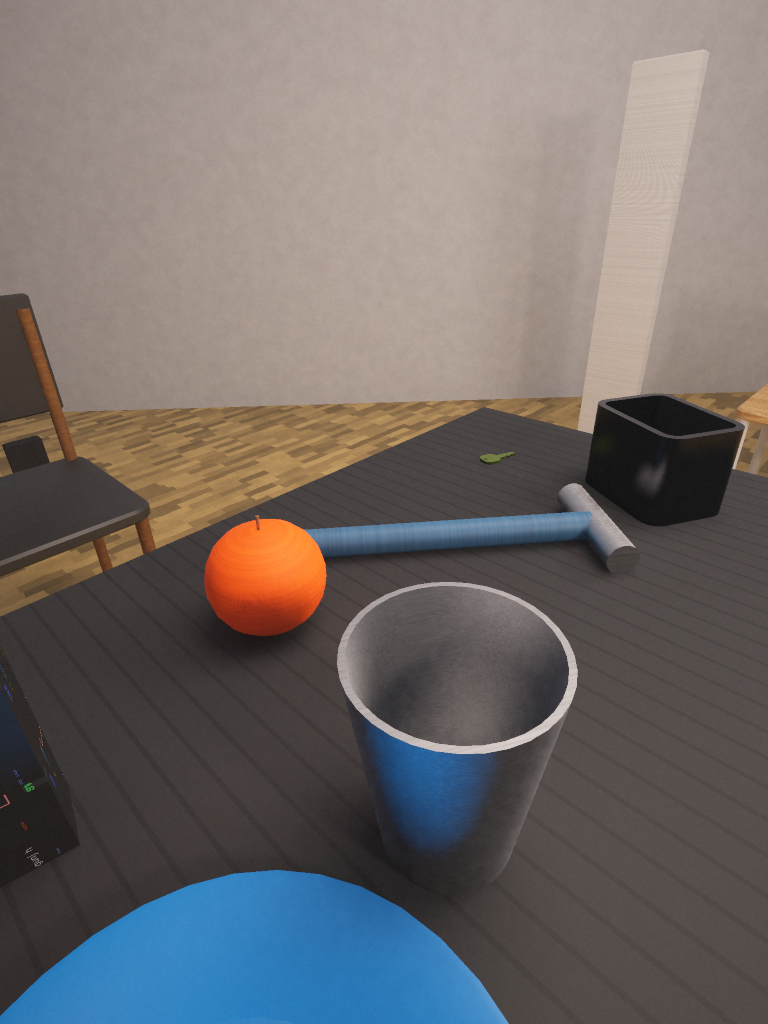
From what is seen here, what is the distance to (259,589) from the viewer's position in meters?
0.350

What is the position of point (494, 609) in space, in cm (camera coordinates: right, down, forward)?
(5.0, 4.4, 25.2)

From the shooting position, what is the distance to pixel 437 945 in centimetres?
21.5

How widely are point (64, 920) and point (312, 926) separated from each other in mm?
110

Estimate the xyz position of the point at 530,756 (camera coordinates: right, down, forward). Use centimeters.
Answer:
(5.0, 8.3, 18.9)

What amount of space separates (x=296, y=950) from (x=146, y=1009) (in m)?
0.056

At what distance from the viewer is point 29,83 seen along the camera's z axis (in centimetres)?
244.9

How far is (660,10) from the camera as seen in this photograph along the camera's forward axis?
7.709ft

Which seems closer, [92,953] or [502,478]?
[92,953]

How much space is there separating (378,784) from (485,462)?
1.525 feet

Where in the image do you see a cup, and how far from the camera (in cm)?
[456, 696], 27.7 cm

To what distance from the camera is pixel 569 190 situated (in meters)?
2.669

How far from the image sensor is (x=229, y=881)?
9.35 inches

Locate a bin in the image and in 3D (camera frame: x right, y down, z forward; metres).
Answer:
(660, 461), at (0.239, -0.044, 0.481)

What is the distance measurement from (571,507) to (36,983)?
459 mm

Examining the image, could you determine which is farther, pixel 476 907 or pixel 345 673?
pixel 476 907

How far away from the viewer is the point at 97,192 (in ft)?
8.708

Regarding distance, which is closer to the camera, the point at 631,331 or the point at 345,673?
the point at 345,673

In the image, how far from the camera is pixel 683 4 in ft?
7.680
